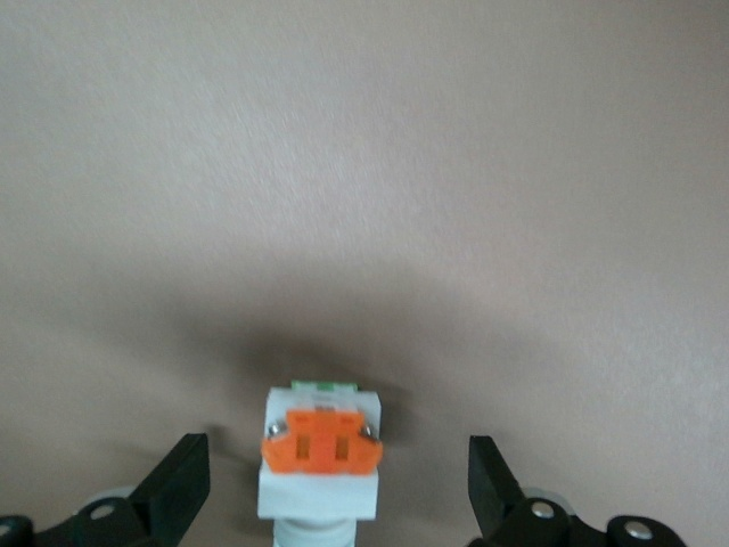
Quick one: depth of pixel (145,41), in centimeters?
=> 14.8 cm
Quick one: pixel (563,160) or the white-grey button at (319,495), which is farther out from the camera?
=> pixel (563,160)
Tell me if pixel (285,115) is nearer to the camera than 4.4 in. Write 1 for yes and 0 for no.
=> 0
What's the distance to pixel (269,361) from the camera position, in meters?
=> 0.161 m
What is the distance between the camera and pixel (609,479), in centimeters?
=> 17.8 cm
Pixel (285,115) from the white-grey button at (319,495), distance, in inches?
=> 5.0 in
